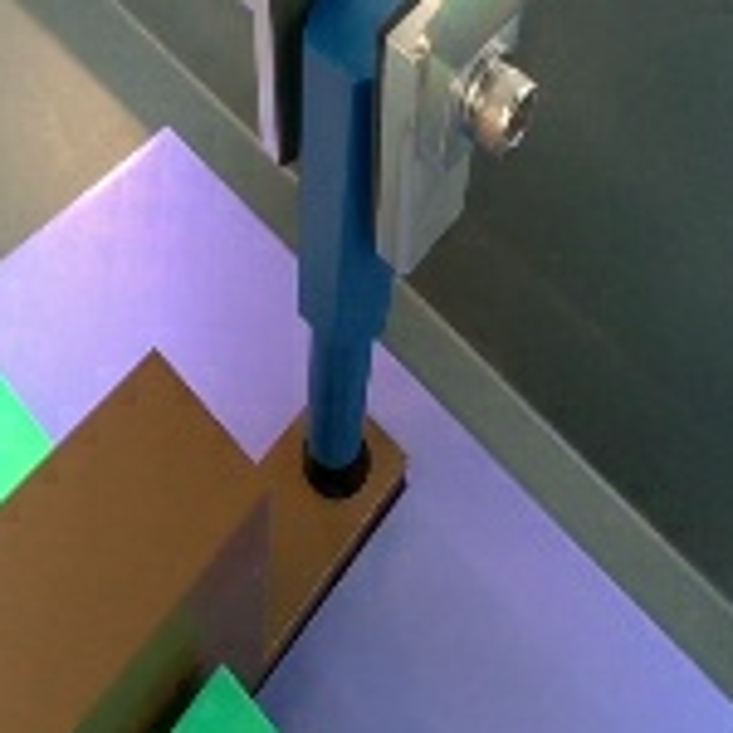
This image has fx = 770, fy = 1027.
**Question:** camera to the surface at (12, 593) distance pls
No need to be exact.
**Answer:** It's 5 inches away.

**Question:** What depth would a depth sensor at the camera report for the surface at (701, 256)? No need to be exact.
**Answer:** 10 inches from the camera.

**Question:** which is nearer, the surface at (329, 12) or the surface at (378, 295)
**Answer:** Looks like the surface at (329, 12).

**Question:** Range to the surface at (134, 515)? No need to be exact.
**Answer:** 5 inches.

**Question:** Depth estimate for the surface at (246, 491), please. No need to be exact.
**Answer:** It's 5 inches away.

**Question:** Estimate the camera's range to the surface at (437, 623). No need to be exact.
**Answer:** It's roughly 8 inches from the lens.

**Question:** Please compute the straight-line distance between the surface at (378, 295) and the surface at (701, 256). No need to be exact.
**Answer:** Roughly 5 inches.

